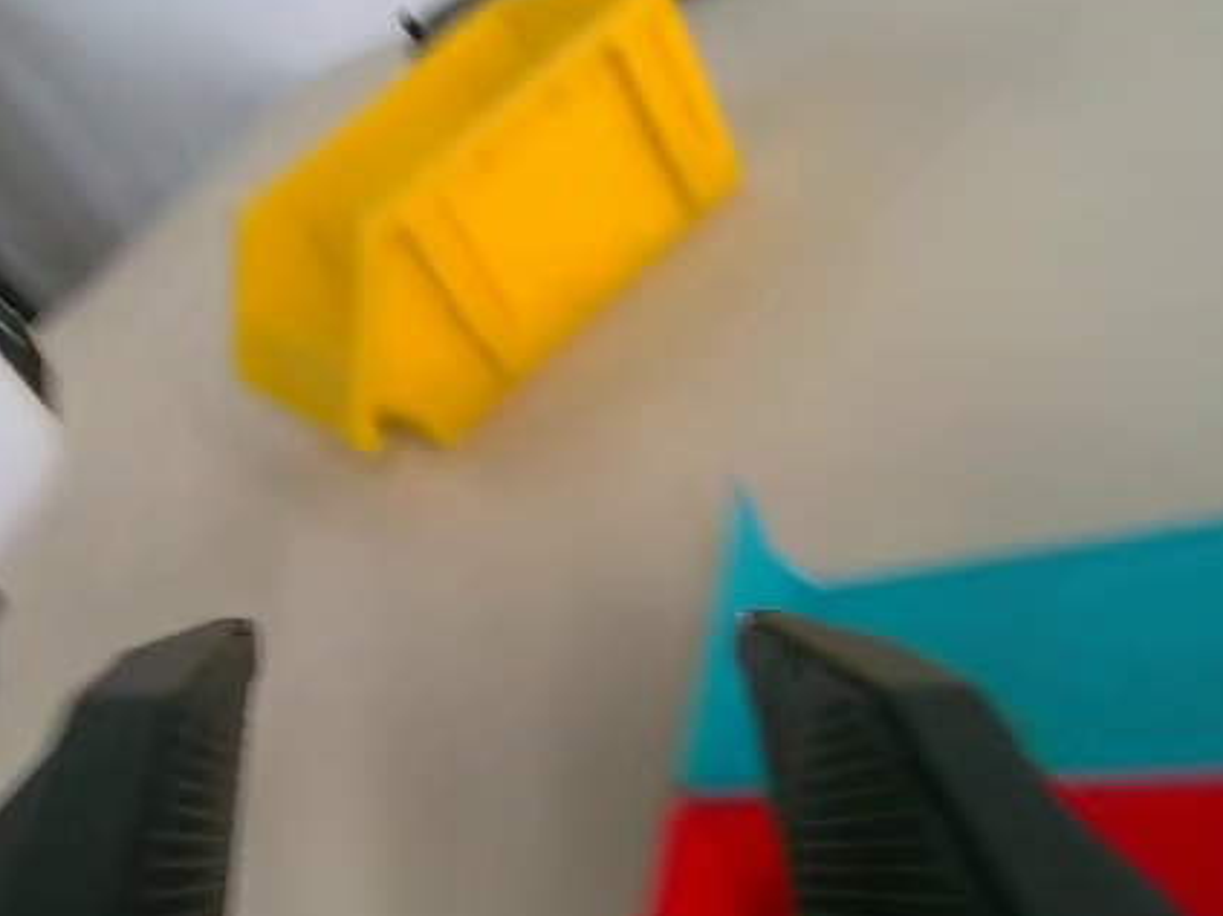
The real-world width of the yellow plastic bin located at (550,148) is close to 7.3 in.
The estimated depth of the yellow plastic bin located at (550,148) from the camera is 13.7 in.
